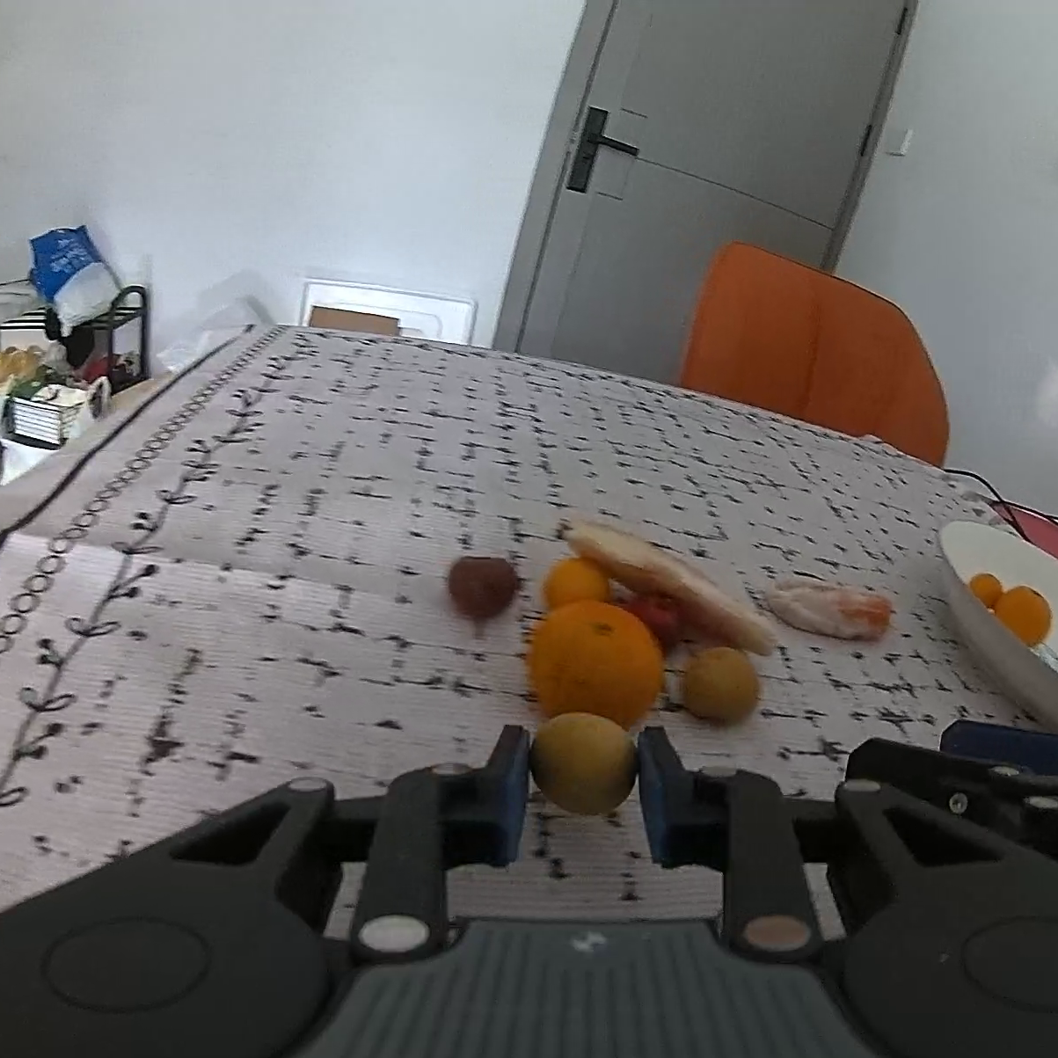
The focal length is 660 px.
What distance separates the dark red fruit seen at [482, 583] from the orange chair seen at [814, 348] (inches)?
approximately 31.5 inches
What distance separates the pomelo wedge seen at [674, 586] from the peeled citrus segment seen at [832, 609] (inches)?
approximately 3.5 inches
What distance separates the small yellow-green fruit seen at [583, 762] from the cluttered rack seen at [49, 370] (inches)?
approximately 70.6 inches
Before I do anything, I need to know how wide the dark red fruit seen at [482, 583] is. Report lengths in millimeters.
approximately 25 millimeters
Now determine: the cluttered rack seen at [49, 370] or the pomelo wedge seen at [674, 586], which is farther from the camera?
the cluttered rack
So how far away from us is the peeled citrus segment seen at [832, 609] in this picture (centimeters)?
approximately 28.1 centimeters
